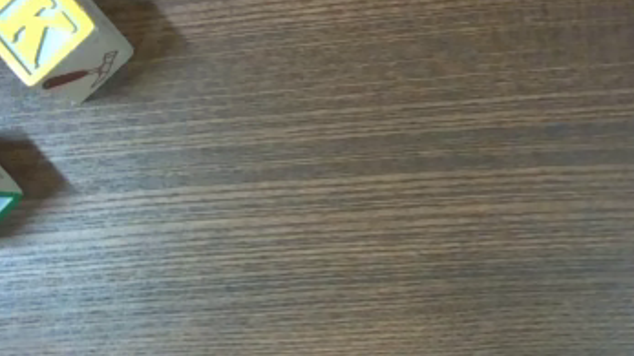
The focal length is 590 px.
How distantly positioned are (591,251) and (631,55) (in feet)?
0.231

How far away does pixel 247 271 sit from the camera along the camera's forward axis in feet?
0.705

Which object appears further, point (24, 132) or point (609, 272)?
point (24, 132)

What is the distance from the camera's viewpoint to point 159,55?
224mm

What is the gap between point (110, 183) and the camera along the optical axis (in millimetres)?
223

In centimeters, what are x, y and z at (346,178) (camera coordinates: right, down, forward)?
(1.1, 0.0, 21.3)

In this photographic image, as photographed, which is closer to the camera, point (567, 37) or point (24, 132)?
point (567, 37)

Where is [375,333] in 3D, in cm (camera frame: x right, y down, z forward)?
(2.1, 5.6, 20.8)

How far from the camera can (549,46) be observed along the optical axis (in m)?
0.208

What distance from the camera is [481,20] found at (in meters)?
0.211

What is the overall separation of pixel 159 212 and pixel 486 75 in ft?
0.420

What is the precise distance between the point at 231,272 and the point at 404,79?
3.68 inches

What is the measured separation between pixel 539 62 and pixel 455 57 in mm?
30

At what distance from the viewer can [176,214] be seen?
0.219 metres

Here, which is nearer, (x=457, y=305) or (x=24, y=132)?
(x=457, y=305)

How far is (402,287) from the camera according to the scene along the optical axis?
8.19 inches

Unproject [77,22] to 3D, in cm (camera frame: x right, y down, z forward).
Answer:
(-7.6, -4.9, 19.6)

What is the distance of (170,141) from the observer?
0.727ft

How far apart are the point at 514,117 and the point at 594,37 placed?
4.0 cm

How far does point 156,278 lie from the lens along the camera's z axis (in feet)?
0.718

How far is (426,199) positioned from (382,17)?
67 mm
